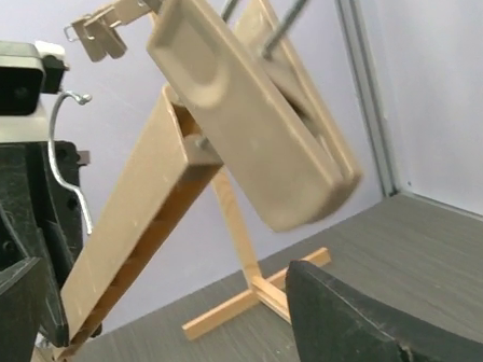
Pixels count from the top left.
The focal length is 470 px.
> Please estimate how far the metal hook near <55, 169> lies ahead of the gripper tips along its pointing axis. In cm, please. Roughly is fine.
12 cm
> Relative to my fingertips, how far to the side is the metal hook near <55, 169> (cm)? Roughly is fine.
Left by 7 cm
